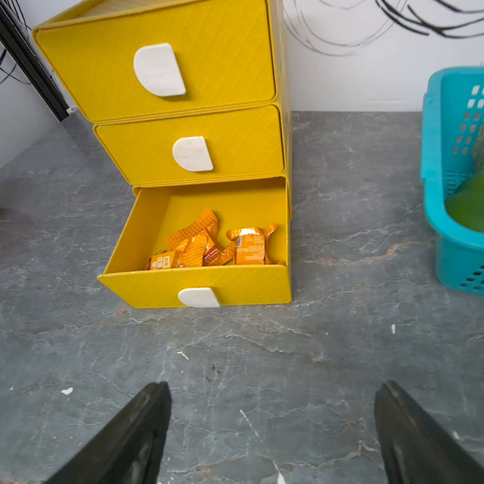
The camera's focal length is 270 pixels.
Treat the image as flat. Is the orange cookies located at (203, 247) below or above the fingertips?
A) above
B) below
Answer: A
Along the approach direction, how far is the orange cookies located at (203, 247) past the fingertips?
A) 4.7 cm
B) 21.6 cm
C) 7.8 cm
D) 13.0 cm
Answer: B
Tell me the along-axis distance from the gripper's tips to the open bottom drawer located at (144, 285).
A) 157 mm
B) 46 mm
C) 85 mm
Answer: A
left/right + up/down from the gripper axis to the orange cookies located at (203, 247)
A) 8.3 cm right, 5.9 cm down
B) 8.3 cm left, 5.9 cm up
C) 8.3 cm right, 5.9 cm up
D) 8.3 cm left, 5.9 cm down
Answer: D
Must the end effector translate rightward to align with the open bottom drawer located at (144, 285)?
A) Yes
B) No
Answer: B
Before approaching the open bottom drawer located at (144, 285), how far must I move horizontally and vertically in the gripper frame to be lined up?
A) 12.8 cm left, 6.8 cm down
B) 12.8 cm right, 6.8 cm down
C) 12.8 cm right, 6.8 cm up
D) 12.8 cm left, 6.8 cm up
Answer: A
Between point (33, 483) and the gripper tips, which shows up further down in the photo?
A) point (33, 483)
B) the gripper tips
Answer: A
